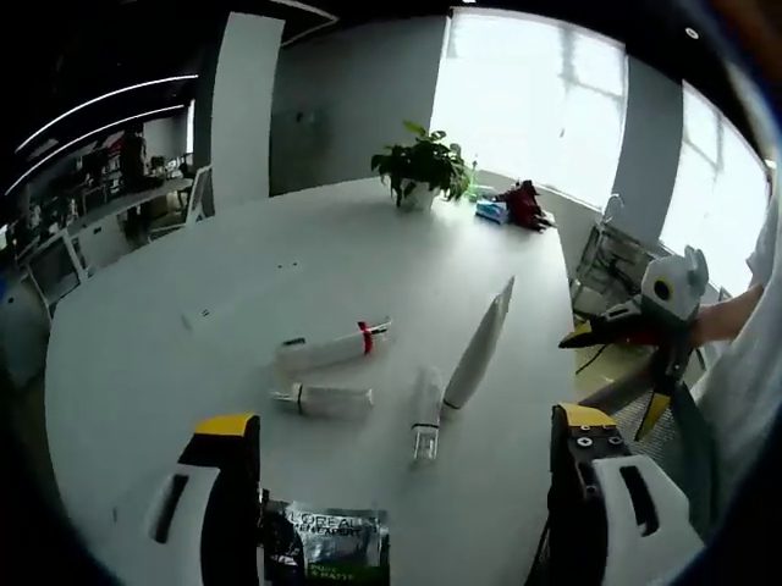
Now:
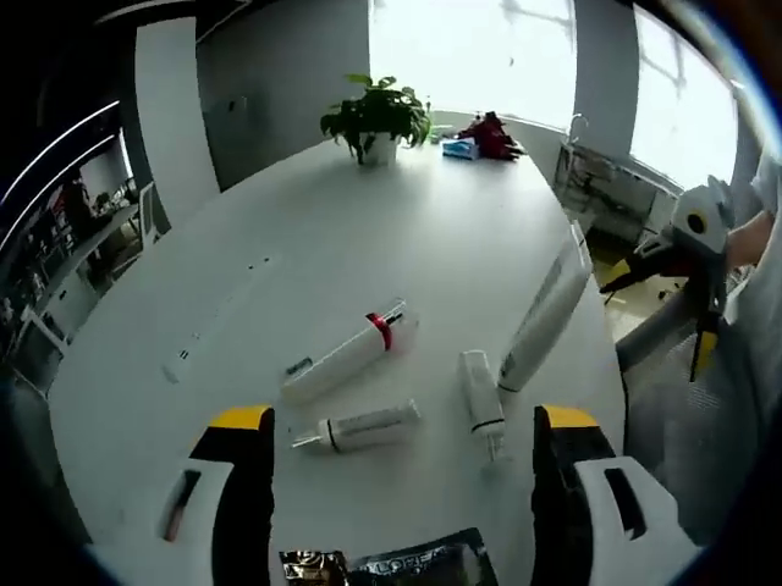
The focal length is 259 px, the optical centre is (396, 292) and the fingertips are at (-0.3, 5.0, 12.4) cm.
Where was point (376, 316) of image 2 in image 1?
[366, 326]
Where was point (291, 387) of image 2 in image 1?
[284, 354]
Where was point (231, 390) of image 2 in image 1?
[235, 347]
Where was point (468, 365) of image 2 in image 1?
[425, 377]
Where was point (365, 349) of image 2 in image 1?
[349, 347]
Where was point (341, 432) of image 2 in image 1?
[307, 398]
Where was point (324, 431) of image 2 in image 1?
[295, 393]
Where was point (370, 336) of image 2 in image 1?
[357, 339]
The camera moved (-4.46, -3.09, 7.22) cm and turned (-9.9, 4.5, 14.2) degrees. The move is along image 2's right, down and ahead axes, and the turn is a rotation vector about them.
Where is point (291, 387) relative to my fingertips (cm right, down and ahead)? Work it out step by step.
In image 1: (284, 354)
Lens distortion: large, but it mostly cancels out here
Without the rotation = (284, 354) rotated by (9.9, -4.5, -14.2) degrees = (277, 338)
Parallax in y = 338 - 387 = -49 px
Pixels from centre = 338 - 292 = 46 px
Depth = (focal length × move down - pixels from centre × move ahead) / parallax = (259 × (-3.09) - 46 × 7.22) / (-49) = (-800.31 - 332.12) / (-49) = -1132.43 / (-49) = 23.1 cm
Right of the camera ≈ -10.5 cm
Down from the camera ≈ 9.5 cm
Offset = (right, down, depth) - fingertips = (-10.5, 9.5, 23.1) - (-0.3, 5.0, 12.4) = (-10.2, 4.5, 10.7) cm
Between the fingers? no
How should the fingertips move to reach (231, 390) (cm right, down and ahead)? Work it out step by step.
In image 1: (235, 347)
Lens distortion: large, but it mostly cancels out here
Without the rotation = (235, 347) rotated by (9.9, -4.5, -14.2) degrees = (225, 344)
Parallax in y = 344 - 390 = -46 px
Pixels from centre = 344 - 292 = 52 px
Depth = (focal length × move down - pixels from centre × move ahead) / parallax = (259 × (-3.09) - 52 × 7.22) / (-46) = (-800.31 - 375.44) / (-46) = -1175.75 / (-46) = 25.6 cm
Right of the camera ≈ -20.3 cm
Down from the camera ≈ 12.1 cm
Offset = (right, down, depth) - fingertips = (-20.3, 12.1, 25.6) - (-0.3, 5.0, 12.4) = (-20.0, 7.1, 13.2) cm
Between the fingers? no
